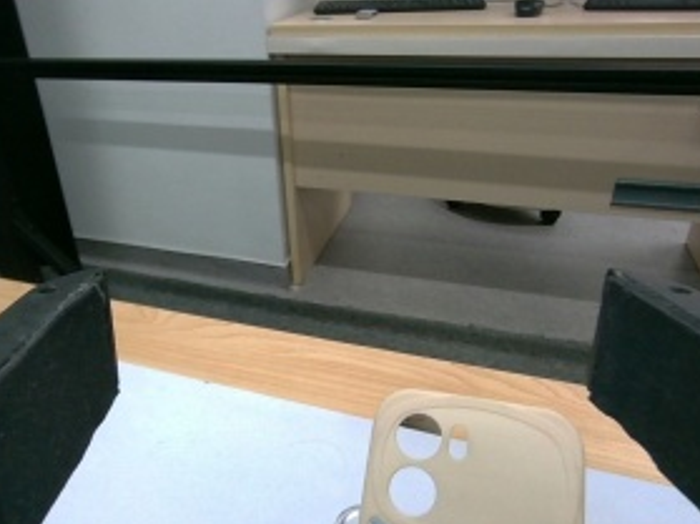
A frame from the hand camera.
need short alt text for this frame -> Beige phone case between two dark gripper fingers
Which of the phone case seen at (475, 485) and the surface at (48, 106) is at the front, depth-wise? -> the phone case seen at (475, 485)
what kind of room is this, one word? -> Office
Taking depth into account, what's the distance between the phone case seen at (475, 485) and the surface at (224, 194)? Measure in metres. -> about 1.42m
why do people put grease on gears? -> Grease cuts friction and wear between the teeth.
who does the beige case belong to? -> The photo can't show who owns it.
In this photo, does the surface at (485, 505) lie less than 0.086m from the point the shot was taken from? Reply YES or NO. -> NO
